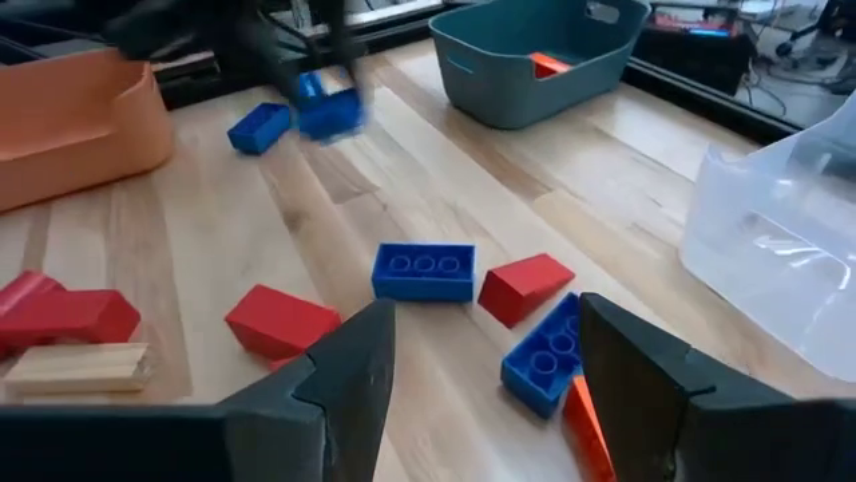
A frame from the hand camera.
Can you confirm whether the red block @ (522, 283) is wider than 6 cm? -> No.
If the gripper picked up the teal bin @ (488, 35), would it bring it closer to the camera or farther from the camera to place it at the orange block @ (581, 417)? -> closer
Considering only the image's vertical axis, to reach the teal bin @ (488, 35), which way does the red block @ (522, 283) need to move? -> up
